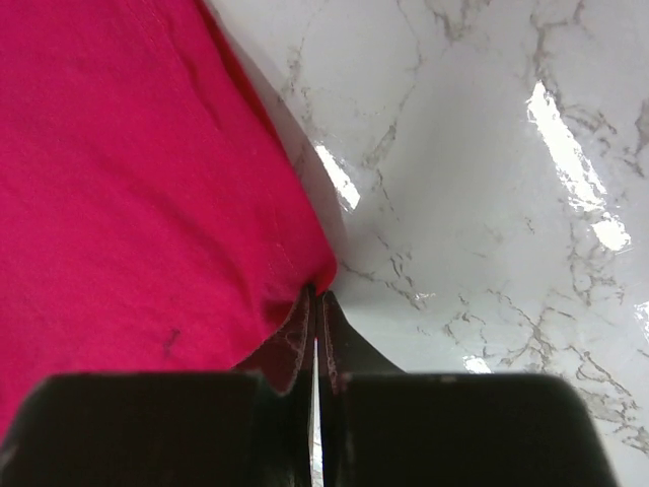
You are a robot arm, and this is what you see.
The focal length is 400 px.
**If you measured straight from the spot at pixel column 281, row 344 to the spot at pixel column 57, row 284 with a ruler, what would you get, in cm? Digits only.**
15.7

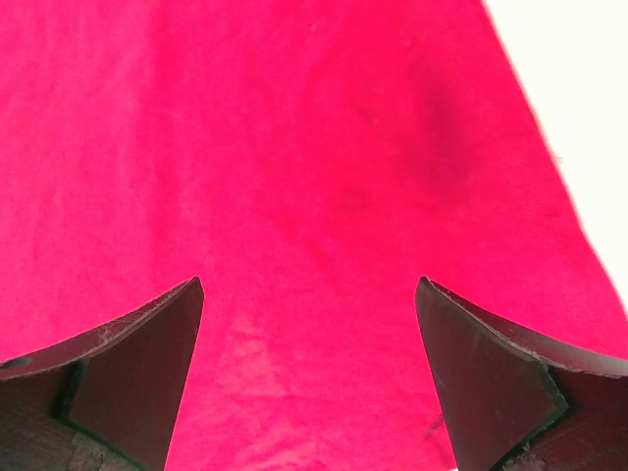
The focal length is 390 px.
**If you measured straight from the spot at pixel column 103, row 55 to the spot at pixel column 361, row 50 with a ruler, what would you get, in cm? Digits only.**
16.6

